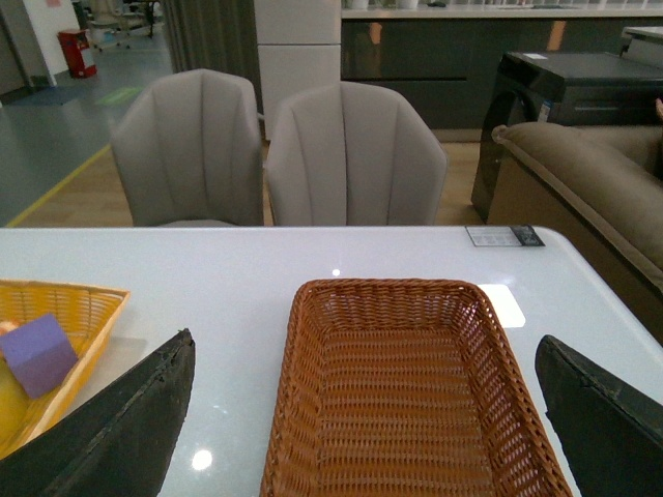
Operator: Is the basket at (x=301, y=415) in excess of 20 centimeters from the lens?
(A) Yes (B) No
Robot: A
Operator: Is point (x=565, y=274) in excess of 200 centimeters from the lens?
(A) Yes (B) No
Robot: B
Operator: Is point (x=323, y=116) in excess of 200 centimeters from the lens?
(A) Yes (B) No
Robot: B
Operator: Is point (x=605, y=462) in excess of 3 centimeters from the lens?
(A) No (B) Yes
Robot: B
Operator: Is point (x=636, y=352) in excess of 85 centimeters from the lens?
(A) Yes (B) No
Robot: B
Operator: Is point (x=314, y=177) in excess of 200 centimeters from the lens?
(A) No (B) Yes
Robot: A
